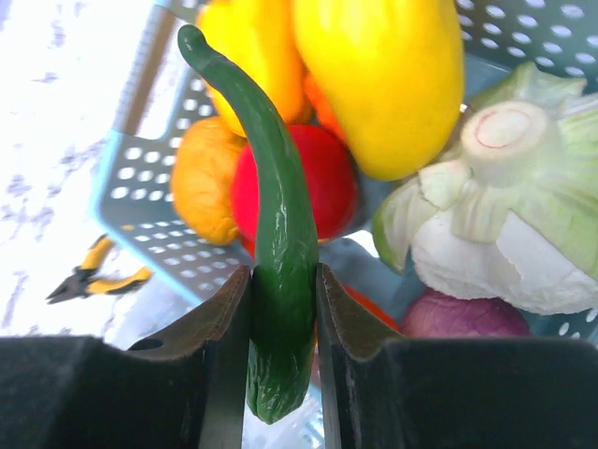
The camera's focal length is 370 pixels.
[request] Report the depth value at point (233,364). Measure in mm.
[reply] around 86 millimeters
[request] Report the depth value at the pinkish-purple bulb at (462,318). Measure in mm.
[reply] around 175 millimeters
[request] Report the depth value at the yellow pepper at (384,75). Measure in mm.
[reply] around 138 millimeters
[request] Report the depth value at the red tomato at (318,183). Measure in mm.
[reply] around 196 millimeters
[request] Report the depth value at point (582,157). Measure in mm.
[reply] around 135 millimeters
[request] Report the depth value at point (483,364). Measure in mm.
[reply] around 32 millimeters
